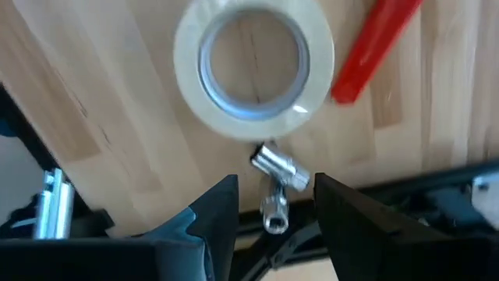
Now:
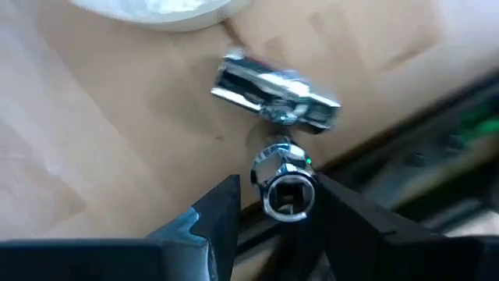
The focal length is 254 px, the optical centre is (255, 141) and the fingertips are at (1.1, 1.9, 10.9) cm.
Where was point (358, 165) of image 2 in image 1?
[308, 209]
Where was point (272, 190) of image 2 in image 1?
[270, 218]
